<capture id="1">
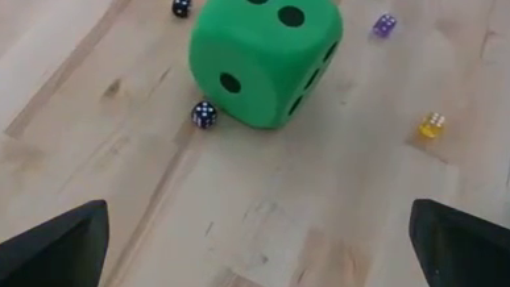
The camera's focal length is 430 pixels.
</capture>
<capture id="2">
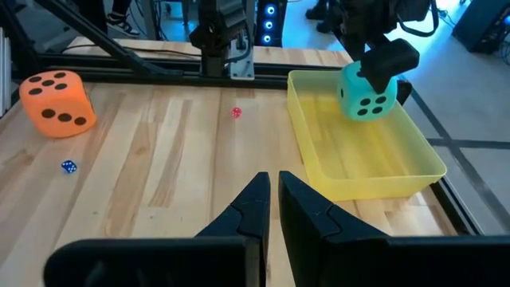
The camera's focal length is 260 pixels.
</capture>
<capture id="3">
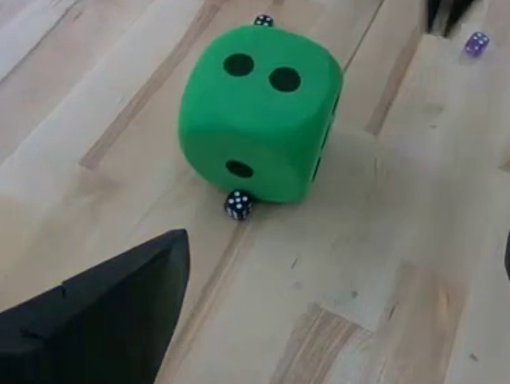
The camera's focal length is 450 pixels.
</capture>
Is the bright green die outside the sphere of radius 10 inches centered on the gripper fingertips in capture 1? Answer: No.
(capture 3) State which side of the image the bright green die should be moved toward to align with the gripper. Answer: Right.
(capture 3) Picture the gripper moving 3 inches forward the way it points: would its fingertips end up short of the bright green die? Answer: Yes.
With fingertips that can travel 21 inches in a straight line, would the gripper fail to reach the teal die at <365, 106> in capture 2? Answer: No.
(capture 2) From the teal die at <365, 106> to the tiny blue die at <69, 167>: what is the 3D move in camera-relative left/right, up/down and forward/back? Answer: 18.0 inches to the left / 3.8 inches down / 2.0 inches back.
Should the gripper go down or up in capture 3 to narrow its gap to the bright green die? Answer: Up.
